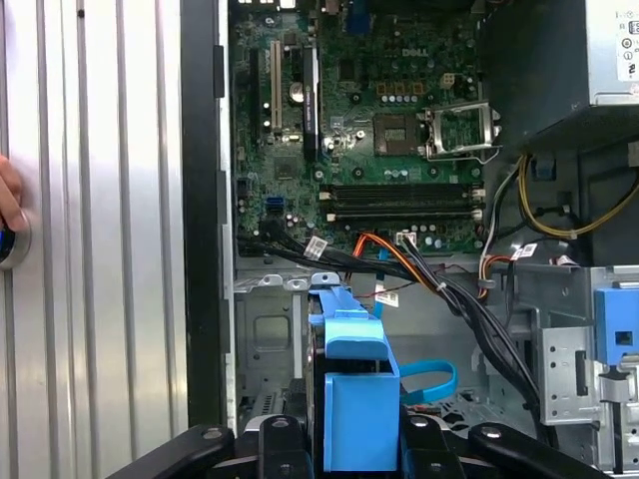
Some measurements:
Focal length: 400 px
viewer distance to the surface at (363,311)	14.0cm
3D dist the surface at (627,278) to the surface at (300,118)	29.3cm
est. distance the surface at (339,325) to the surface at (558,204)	37.6cm
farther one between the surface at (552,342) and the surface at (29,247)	the surface at (29,247)
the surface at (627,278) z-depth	24.8cm
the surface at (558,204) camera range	40.6cm
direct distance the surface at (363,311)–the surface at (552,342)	17.3cm
